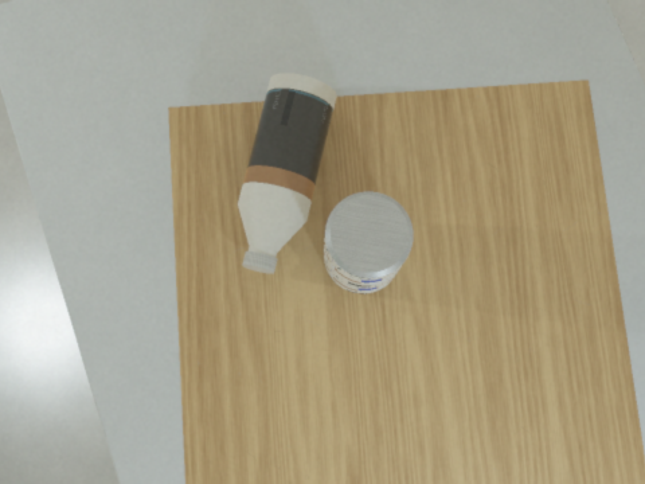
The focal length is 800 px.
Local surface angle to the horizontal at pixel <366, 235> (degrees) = 0
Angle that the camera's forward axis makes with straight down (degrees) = 11
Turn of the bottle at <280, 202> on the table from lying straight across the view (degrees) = 77
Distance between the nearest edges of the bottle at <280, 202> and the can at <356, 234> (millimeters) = 23
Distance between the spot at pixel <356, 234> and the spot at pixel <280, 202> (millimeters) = 89
